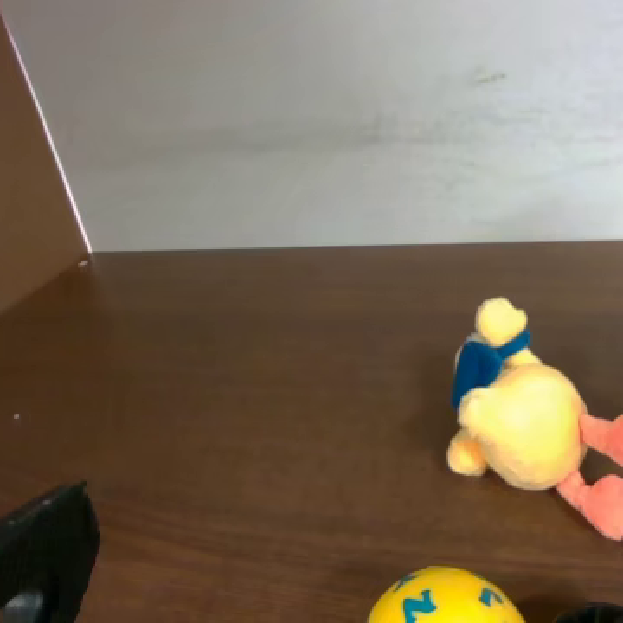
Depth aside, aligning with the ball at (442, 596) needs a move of 3 cm to the right and 11 cm down.
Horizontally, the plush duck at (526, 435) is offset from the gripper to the right.
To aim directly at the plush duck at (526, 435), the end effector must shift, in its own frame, down.
